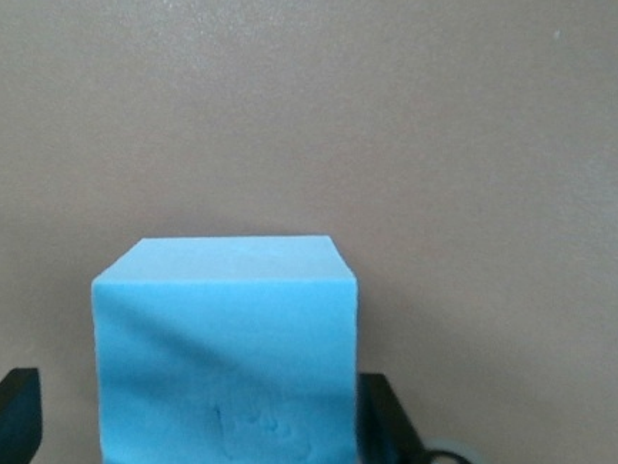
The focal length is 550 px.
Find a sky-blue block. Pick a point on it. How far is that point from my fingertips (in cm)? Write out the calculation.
Where the fingertips would meet: at (204, 384), depth ≈ 16.4 cm
Sky-blue block: at (226, 334), depth ≈ 12.2 cm
Ahead = object depth - fingertip depth = 12.2 - 16.4 = -4.2 cm
Right of the fingertips ≈ 0.8 cm
Down from the fingertips ≈ -2.6 cm
Total distance = √(ahead² + right² + down²) = √((-4.2)² + 0.8² + (-2.6)²) = 5.0 cm
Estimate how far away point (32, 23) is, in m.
0.179
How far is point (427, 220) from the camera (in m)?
0.177
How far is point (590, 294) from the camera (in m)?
0.177
